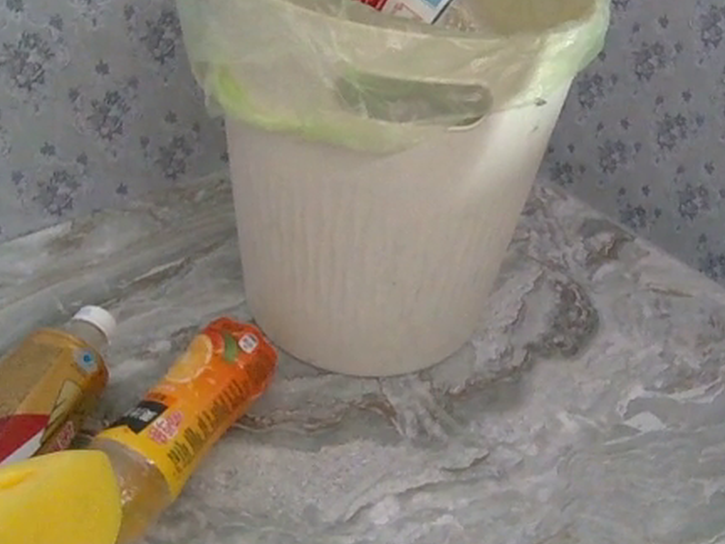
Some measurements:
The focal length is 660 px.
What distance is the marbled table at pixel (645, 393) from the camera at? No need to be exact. roughly 56 cm
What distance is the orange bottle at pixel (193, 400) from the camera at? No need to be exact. roughly 45 cm
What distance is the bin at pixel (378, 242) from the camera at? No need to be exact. roughly 44 cm
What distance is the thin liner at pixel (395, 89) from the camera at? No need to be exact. roughly 35 cm
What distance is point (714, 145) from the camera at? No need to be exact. roughly 70 cm
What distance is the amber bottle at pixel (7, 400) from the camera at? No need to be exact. roughly 43 cm
